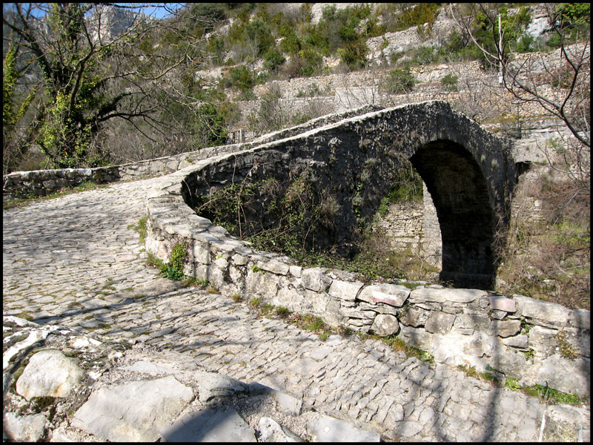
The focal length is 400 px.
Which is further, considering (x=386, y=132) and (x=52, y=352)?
(x=386, y=132)

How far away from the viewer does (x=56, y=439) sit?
166 centimetres

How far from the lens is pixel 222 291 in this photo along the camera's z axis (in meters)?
4.04

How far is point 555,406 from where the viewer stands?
2.46 meters

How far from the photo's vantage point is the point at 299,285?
11.8ft

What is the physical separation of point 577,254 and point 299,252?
8.29 metres

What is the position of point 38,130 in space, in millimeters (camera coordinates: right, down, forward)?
(-8047, -2852, 12320)

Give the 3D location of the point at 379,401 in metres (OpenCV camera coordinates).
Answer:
(0.54, 1.17, 2.58)

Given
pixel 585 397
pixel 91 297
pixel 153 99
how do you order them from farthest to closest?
pixel 153 99 → pixel 91 297 → pixel 585 397

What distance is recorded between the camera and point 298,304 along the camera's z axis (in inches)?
141

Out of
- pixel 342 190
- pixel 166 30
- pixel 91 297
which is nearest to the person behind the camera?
pixel 91 297

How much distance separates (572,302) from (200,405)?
652 cm

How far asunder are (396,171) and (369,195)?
963mm

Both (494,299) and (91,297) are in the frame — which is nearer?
(494,299)

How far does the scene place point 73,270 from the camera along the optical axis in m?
4.43

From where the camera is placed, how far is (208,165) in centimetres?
538

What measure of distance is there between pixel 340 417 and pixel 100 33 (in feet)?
46.9

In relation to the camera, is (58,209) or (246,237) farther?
(58,209)

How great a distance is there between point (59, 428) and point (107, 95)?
16618 mm

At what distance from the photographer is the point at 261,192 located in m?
5.62

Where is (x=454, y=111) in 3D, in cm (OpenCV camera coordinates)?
(403, -283, 1011)

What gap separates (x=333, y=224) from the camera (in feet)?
21.3

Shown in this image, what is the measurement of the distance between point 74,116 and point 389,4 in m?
32.2
